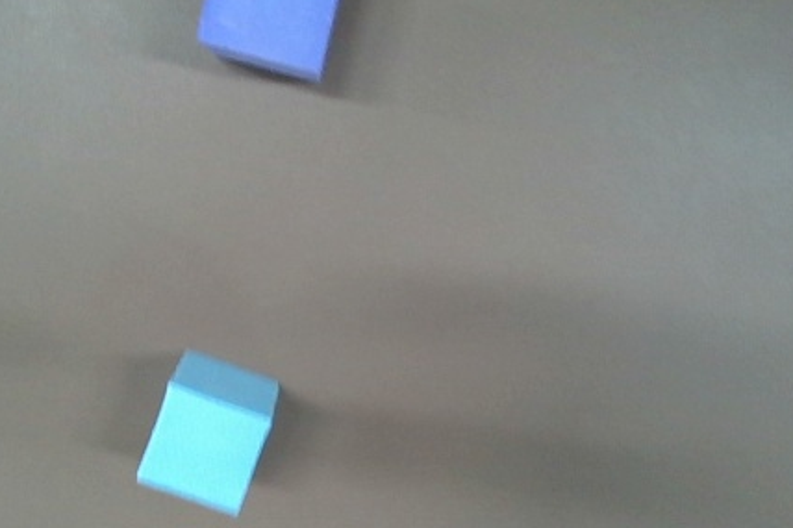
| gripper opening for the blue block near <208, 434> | 58 mm |
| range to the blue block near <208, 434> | 385 mm |
